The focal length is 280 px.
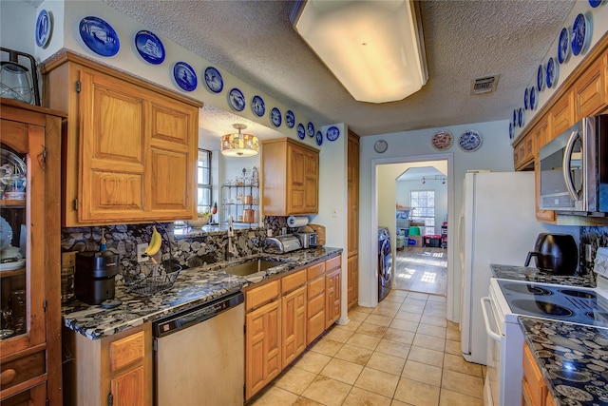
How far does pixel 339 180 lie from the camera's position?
3.37 meters

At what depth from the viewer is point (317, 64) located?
6.48 ft

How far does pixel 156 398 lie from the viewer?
1.33 meters

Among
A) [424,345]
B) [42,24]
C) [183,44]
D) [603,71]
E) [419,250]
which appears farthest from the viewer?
[419,250]

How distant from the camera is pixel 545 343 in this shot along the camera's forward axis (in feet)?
3.51

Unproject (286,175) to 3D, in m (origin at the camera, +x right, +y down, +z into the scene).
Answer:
(-0.18, -0.28, 2.87)

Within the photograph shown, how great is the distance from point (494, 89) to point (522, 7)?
1.12 metres

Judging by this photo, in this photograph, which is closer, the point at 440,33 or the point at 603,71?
the point at 603,71

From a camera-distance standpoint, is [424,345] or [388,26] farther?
[424,345]

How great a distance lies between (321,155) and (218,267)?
6.18 feet

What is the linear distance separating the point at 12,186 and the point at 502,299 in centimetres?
241

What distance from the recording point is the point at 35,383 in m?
1.13

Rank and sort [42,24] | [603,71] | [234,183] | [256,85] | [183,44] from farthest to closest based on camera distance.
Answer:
[234,183] > [256,85] > [183,44] > [42,24] > [603,71]

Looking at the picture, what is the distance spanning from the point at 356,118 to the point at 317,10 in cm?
201

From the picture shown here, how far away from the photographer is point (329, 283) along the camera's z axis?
2998 mm

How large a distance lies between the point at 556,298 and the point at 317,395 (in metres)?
1.66

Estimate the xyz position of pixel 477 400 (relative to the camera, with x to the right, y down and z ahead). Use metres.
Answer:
(1.25, 1.42, 2.02)

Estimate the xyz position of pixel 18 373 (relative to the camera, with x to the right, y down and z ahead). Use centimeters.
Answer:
(-111, 66, 109)

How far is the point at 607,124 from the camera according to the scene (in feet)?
3.58

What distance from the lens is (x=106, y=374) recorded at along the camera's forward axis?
45.9 inches

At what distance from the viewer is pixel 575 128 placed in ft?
4.01

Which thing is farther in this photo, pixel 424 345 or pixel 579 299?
pixel 424 345

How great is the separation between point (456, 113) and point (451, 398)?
2621mm
